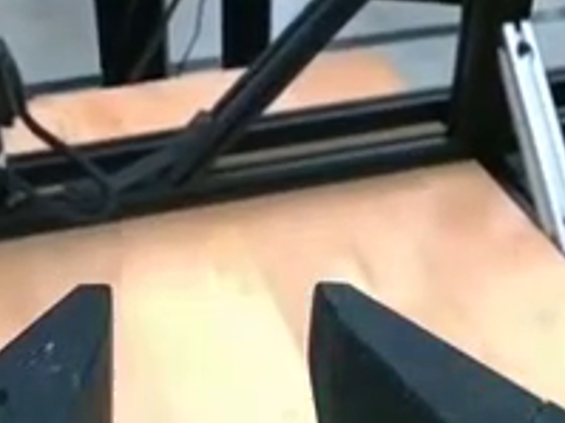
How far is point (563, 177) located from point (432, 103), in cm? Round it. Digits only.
13
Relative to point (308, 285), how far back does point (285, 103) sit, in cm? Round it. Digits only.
15
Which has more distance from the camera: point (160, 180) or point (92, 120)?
point (92, 120)
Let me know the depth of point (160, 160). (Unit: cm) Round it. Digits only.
61
